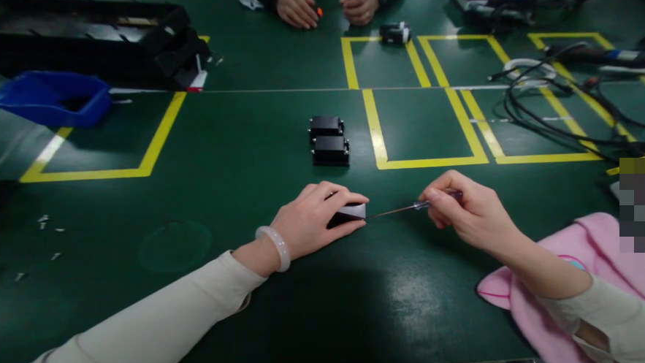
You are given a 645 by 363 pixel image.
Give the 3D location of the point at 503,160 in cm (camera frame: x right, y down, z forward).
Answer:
(30.4, -5.0, 36.1)

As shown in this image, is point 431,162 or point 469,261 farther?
point 431,162

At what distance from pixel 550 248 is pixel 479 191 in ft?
0.589

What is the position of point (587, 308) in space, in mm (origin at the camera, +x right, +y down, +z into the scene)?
(233, 146, 151)

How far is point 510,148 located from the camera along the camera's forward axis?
0.379 meters

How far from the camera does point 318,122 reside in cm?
41.1

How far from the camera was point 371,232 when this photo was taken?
297 millimetres

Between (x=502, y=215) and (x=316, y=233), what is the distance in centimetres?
18.8

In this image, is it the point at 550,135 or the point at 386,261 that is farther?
the point at 550,135

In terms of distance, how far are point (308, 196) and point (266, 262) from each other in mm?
106

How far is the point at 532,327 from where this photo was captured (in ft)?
0.608

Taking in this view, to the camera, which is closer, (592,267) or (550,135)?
(592,267)

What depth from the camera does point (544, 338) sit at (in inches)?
7.01

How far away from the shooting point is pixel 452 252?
0.902 feet

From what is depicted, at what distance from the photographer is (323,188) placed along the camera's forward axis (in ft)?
0.920

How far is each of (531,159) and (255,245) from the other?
18.06 inches

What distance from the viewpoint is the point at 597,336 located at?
0.144 meters

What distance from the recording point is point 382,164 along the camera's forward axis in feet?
1.240

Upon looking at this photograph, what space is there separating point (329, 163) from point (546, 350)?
399mm

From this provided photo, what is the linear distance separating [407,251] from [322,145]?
24.4 centimetres

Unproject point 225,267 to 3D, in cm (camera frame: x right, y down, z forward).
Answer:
(-9.8, 11.6, 23.8)
